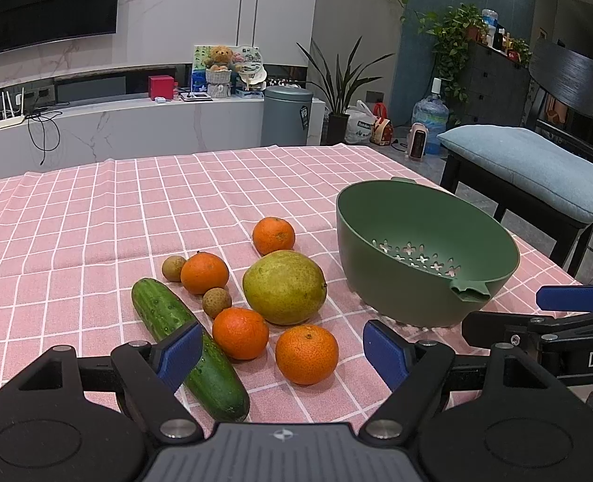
[request] How much distance separates the camera from the spot at pixel x=281, y=431? I need it in centimeters. Write numbers in words.
[reply] six centimetres
[request] How much distance separates the camera from the spot at pixel x=330, y=101? I need it in centimeters. Write numbers in words.
[reply] two hundred fourteen centimetres
[request] How much distance separates the camera from the spot at pixel x=441, y=90? I need it in centimeters. Write numbers in words.
[reply] two hundred thirty-five centimetres
[request] How much distance separates the camera from the spot at pixel x=506, y=97? I need it in centimeters. Write numbers in words.
[reply] two hundred sixty-six centimetres
[request] How much distance separates the camera from the spot at pixel x=40, y=187? I need it in centimeters. Write numbers in words.
[reply] forty-nine centimetres
